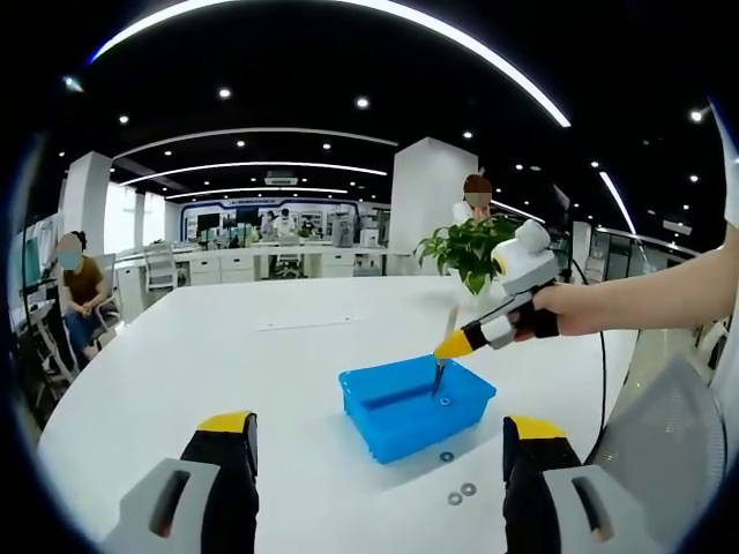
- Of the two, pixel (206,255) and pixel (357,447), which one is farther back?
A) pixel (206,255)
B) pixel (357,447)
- A) pixel (206,255)
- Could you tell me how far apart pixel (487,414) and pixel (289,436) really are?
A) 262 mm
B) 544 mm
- A) 262 mm
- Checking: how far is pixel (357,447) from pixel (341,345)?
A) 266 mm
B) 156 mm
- A) 266 mm
